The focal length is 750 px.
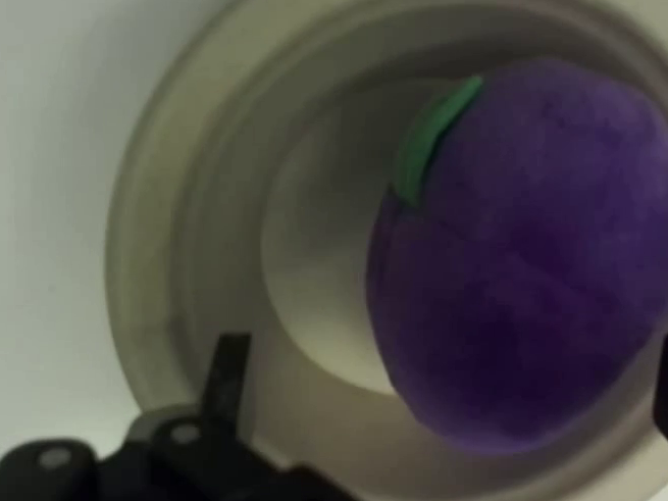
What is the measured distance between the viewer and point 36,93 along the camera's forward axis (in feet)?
0.605

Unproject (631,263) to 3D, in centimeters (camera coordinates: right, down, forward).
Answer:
(5.5, 0.2, 14.0)

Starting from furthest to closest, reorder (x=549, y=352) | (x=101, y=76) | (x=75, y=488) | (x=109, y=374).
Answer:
1. (x=109, y=374)
2. (x=101, y=76)
3. (x=549, y=352)
4. (x=75, y=488)

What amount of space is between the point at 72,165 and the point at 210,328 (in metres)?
0.056

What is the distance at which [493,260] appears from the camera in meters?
0.144

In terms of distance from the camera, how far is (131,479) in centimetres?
11.1

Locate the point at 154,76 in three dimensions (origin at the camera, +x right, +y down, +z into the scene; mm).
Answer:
(-45, -44, 187)

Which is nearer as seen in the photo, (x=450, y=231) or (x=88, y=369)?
(x=450, y=231)

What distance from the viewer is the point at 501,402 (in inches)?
5.90

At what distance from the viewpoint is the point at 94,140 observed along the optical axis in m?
0.189

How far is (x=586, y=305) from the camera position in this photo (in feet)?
0.465

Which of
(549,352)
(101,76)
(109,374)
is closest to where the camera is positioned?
(549,352)

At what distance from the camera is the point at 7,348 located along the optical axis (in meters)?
0.200

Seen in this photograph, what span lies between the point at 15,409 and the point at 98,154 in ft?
0.250

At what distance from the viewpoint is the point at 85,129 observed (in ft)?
0.617

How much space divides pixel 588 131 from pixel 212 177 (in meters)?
0.079

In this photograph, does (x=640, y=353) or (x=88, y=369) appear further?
(x=88, y=369)

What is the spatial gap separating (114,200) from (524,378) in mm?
93

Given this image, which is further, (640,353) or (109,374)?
(109,374)

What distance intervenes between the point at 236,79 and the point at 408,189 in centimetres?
4.3

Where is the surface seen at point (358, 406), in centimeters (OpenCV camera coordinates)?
(0.7, 4.4, 21.2)

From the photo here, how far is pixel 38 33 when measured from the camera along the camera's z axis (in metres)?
0.181

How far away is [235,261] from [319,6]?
0.069m
